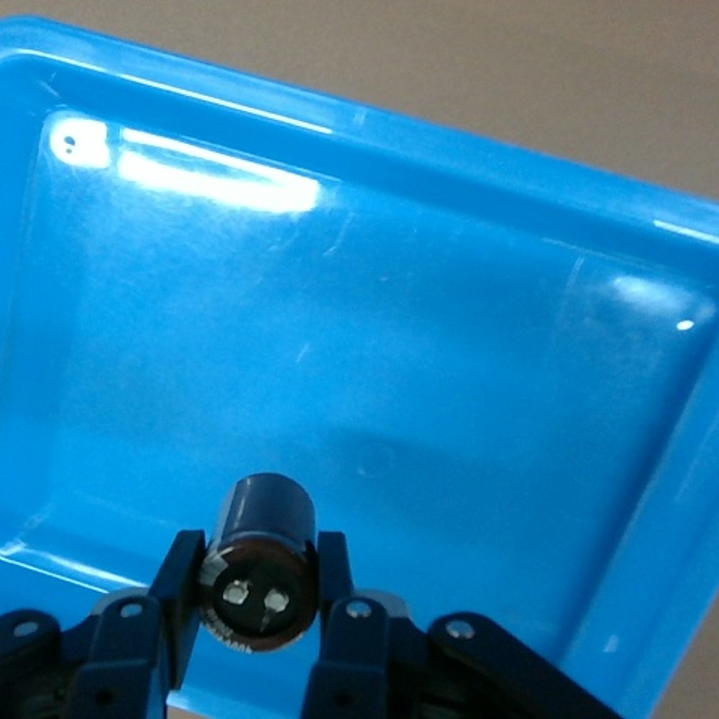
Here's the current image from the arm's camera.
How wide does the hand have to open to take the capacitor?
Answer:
3 cm.
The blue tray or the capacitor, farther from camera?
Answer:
The blue tray.
